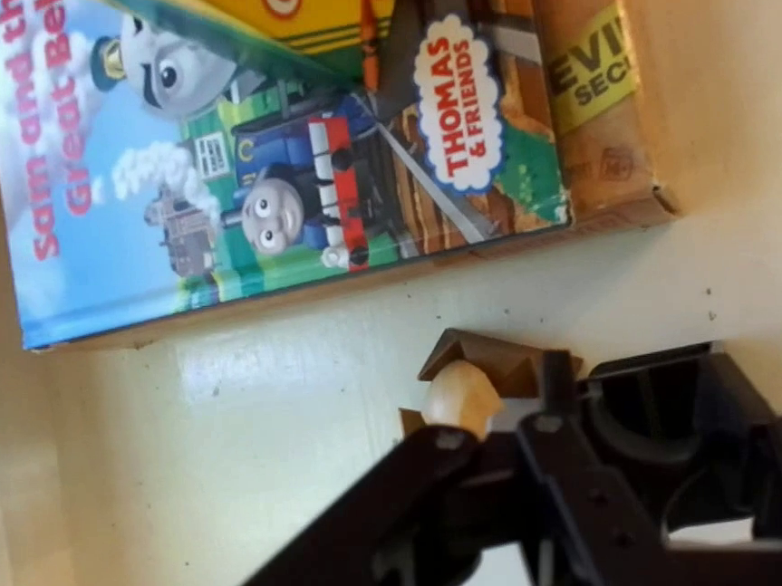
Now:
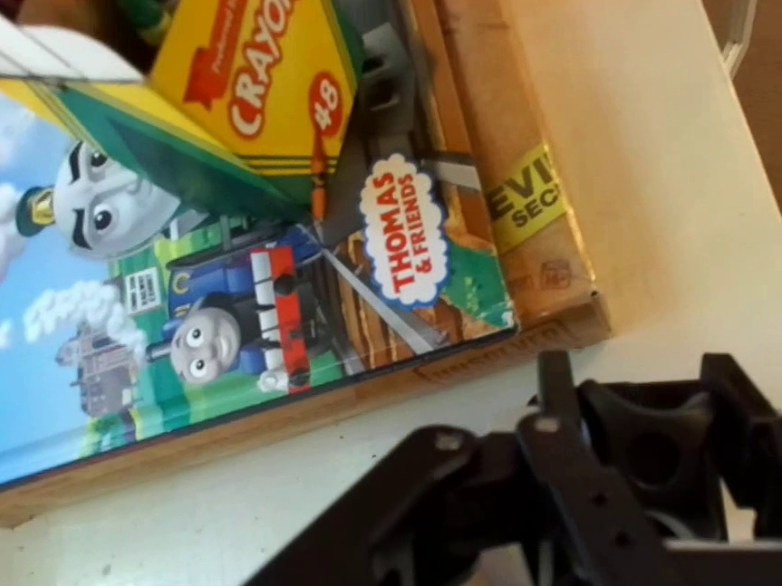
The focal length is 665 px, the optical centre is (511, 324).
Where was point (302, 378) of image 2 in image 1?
[361, 256]
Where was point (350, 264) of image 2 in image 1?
[404, 141]
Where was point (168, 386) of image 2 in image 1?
[242, 253]
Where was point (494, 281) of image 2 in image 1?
[549, 171]
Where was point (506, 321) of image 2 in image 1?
[559, 217]
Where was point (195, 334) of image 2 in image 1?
[262, 205]
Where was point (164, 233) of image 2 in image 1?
[226, 95]
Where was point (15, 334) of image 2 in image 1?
[107, 191]
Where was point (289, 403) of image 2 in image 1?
[351, 278]
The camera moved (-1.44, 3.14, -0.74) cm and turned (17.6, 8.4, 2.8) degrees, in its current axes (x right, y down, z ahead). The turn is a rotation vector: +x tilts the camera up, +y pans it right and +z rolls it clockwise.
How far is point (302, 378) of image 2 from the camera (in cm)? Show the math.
In image 1: (361, 256)
Lens distortion: small
Corrected for the turn = (361, 256) rotated by (-17.6, -8.4, -2.8) degrees = (252, 475)
Shift in y = 475 − 378 = 97 px
Pixels from centre = 475 − 324 = 151 px
Depth = (focal length × move down − pixels from centre × move ahead) ÷ shift = (665 × 3.14 − 151 × (-0.74)) ÷ 97 = (2088.1 − (-111.74)) ÷ 97 = 2199.84 ÷ 97 = 22.7 cm
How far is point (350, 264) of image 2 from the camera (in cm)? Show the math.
In image 1: (404, 141)
Lens distortion: small
Corrected for the turn = (404, 141) rotated by (-17.6, -8.4, -2.8) degrees = (302, 355)
Shift in y = 355 − 264 = 91 px
Pixels from centre = 355 − 324 = 31 px
Depth = (focal length × move down − pixels from centre × move ahead) ÷ shift = (665 × 3.14 − 31 × (-0.74)) ÷ 91 = (2088.1 − (-22.94)) ÷ 91 = 2111.04 ÷ 91 = 23.2 cm
